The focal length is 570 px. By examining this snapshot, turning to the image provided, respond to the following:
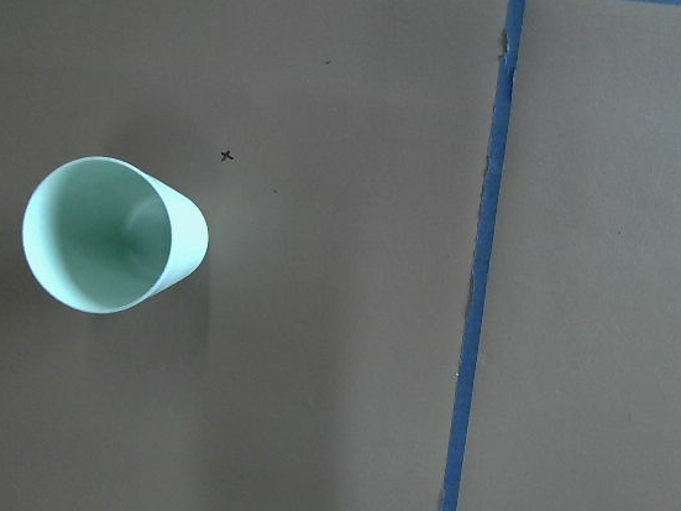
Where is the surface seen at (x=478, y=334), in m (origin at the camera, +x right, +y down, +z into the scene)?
(0.085, 0.048, 0.346)

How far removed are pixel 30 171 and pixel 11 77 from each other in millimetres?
61

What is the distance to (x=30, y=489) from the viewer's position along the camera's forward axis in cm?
37.7

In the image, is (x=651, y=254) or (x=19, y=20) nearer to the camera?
(x=651, y=254)

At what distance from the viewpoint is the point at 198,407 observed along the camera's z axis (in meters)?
0.364

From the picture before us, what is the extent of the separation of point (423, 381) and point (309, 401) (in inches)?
2.84

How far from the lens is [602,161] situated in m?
0.337

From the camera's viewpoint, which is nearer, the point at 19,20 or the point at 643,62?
the point at 643,62

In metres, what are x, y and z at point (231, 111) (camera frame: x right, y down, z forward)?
(-0.067, -0.089, 0.358)

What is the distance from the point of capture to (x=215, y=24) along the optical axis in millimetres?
358

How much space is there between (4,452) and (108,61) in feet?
0.857

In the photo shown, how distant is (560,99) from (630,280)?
0.116m

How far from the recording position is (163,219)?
0.361 meters

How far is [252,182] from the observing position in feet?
1.174

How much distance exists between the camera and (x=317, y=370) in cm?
35.7

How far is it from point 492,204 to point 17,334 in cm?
31.3

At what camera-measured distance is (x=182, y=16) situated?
0.360 metres

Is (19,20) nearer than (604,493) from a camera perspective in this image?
No

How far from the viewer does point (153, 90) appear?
0.363 m

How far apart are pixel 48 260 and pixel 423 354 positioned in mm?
214

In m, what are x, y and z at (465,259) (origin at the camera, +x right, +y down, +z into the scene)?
(0.076, 0.002, 0.346)
